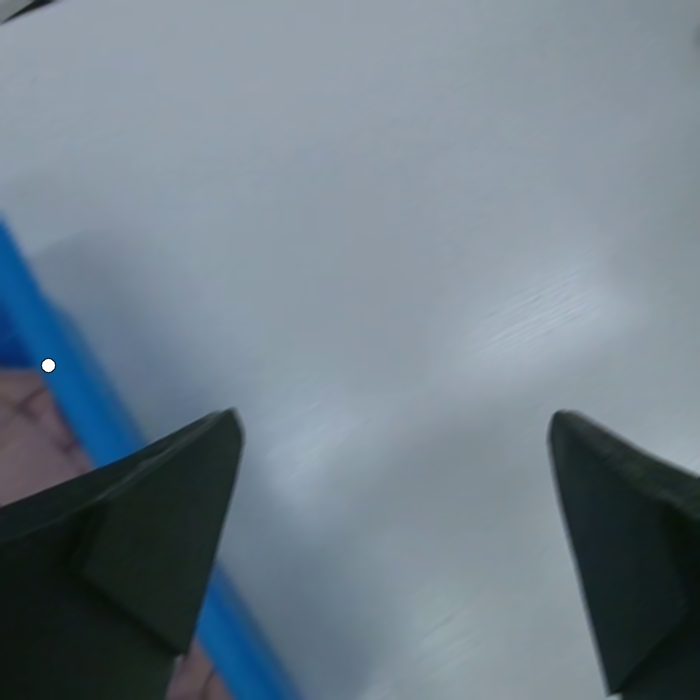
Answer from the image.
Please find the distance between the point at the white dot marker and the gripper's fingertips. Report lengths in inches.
7.7 in
